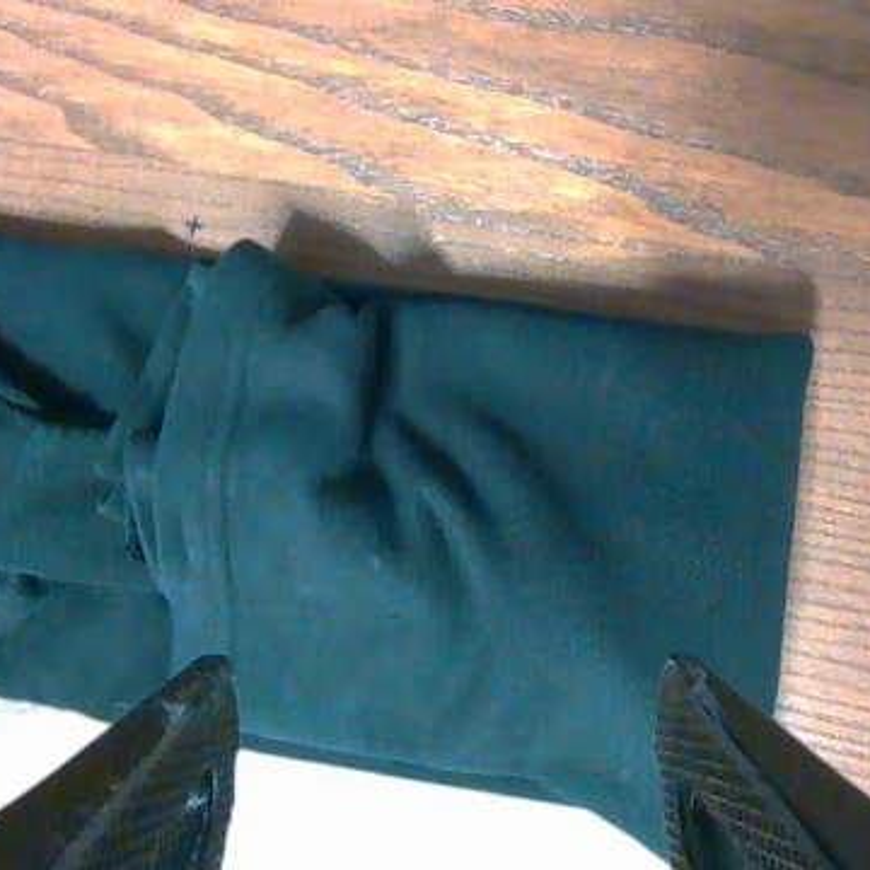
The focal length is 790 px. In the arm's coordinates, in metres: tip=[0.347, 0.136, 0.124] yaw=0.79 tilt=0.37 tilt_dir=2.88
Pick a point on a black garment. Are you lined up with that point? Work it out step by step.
Black garment: at (443, 496)
Where the gripper would land: (533, 513)
Gap right in the image ≈ -0.024 m
Gap up in the image ≈ 0.004 m
Image right, in the arm's axes = (cos(yaw), sin(yaw)) = (cos(0.79), sin(0.79)) = (0.704, 0.710)
Image up, in the arm's axes = (-sin(yaw), cos(yaw)) = (-0.710, 0.704)
Move = gap right × image right + gap up × image up = -0.024 × (0.704, 0.710) + 0.004 × (-0.710, 0.704) = (-0.020, -0.014) m
Target = tip + move = (0.347, 0.136) + (-0.020, -0.014) = (0.327, 0.122) m
Distance to move = √((-0.020)² + (-0.014)²) = 0.024 m
Lined up (within 0.02 m)? 0.024 ≥ 0.02, so no
